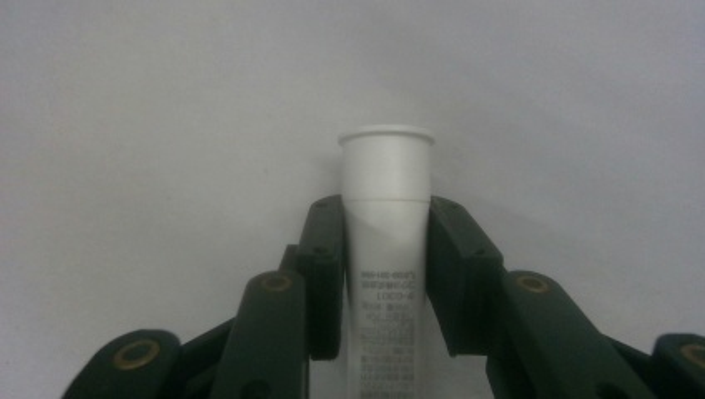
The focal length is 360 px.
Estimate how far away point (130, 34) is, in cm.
12.7
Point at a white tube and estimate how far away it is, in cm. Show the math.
Pixel: (386, 218)
Opposite edges: (350, 262), (424, 262)
Apparent size = 424 - 350 = 74 px
Real size ~ 1.6 cm
Depth = focal length * real size / apparent size = 360 * 1.6 / 74 = 7.8 cm
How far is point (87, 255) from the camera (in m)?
0.117
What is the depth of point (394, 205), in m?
0.076
